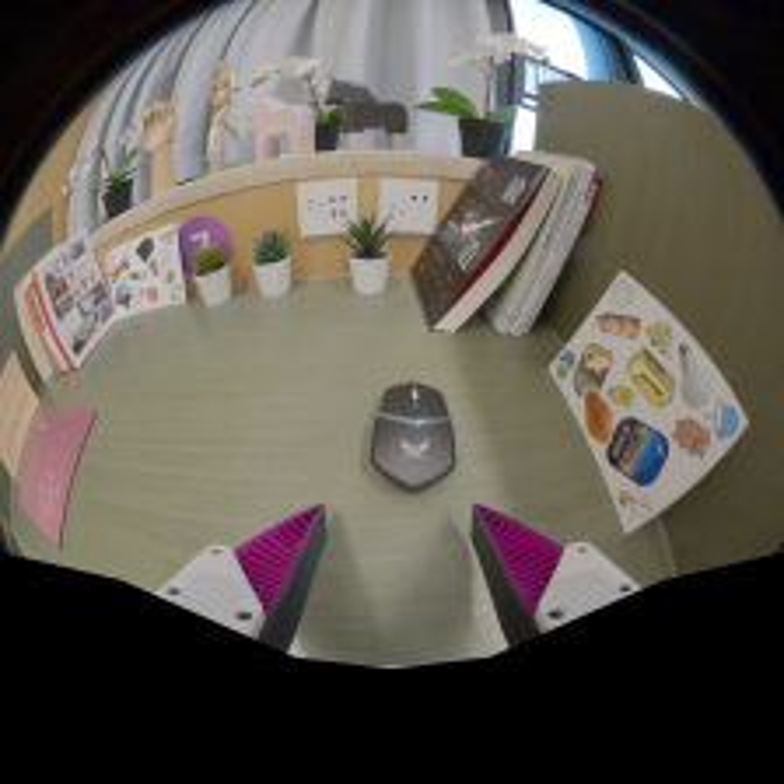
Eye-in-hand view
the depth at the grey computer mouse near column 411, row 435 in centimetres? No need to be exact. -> 22 cm
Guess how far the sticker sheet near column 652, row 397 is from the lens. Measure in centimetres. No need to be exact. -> 19 cm
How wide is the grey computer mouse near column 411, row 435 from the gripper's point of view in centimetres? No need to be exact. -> 6 cm
